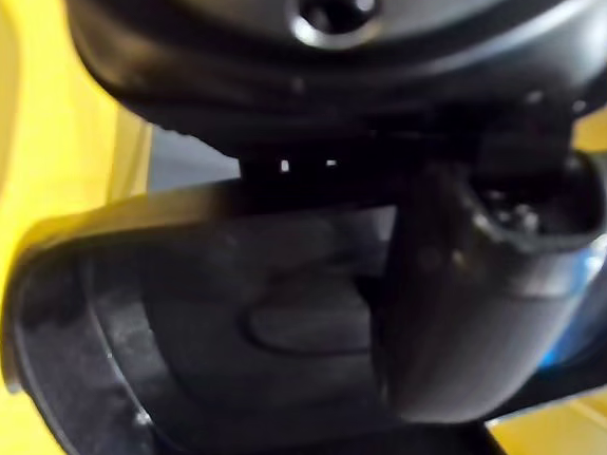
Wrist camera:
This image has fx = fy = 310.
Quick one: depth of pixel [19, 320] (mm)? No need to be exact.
Its depth is about 83mm.

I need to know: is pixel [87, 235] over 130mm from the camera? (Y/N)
N

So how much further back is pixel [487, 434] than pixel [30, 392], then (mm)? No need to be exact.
Pixel [487, 434] sits 50mm further back.

